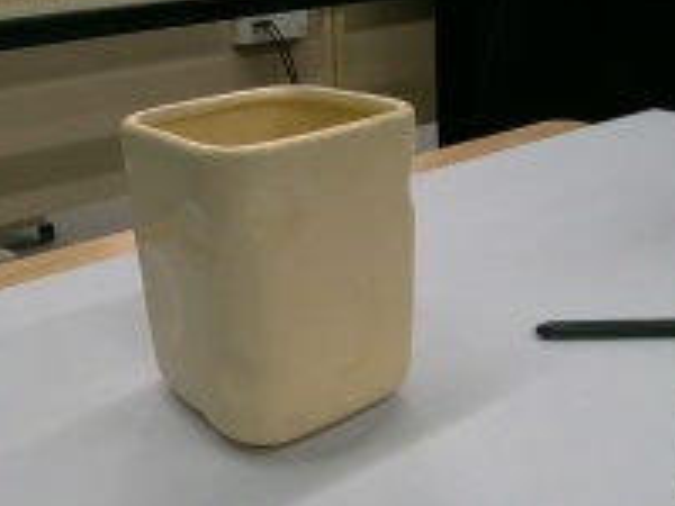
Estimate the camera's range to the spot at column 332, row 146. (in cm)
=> 22.3 centimetres
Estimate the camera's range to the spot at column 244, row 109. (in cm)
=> 28.8 centimetres
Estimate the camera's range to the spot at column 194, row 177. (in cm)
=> 21.6 centimetres
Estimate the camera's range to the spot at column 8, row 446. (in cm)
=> 25.9 centimetres
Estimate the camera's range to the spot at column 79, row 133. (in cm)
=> 143.1 centimetres
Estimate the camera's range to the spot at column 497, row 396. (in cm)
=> 28.7 centimetres
